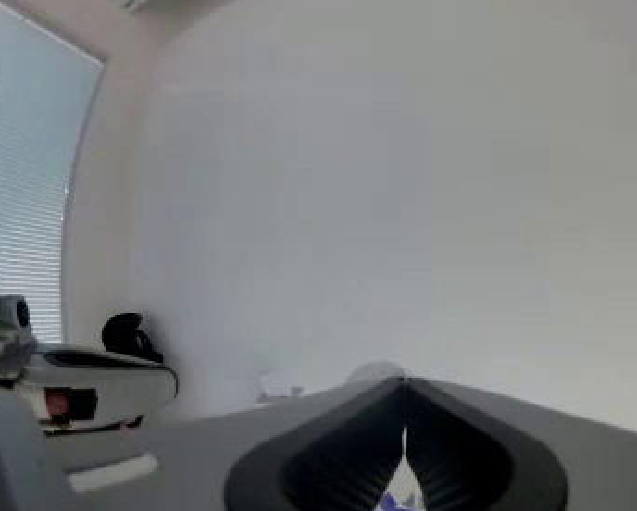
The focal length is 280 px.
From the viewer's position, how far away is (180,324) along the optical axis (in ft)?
3.518

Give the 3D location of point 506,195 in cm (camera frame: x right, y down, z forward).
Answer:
(45.7, -15.2, 57.3)

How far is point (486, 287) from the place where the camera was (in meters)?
0.587

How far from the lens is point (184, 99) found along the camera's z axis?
123.0 centimetres

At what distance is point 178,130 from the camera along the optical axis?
3.956ft

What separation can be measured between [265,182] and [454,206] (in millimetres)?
599

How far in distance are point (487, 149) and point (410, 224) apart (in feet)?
0.963

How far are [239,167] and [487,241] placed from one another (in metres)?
0.841

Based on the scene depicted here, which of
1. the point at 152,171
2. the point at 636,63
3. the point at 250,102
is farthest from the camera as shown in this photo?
the point at 152,171

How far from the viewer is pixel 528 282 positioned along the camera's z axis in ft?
1.761

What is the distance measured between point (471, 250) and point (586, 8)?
0.964 meters

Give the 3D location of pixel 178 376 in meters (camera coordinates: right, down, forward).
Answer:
(-0.566, 0.466, 1.072)

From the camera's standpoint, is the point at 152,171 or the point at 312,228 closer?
the point at 312,228

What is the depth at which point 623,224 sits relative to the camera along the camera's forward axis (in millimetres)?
418

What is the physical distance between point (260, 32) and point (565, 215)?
4.485 ft

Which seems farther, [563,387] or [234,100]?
[234,100]

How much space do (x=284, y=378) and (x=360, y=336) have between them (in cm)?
28.9

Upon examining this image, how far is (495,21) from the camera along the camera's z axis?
594 millimetres

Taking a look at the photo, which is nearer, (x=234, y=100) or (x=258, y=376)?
(x=258, y=376)

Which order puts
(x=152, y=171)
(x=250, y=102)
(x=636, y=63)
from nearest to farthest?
(x=636, y=63)
(x=250, y=102)
(x=152, y=171)

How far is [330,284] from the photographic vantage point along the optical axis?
0.785 m

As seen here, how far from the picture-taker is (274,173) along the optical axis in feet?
2.977

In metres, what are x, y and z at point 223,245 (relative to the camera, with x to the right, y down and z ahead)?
(-0.328, -0.033, 0.988)
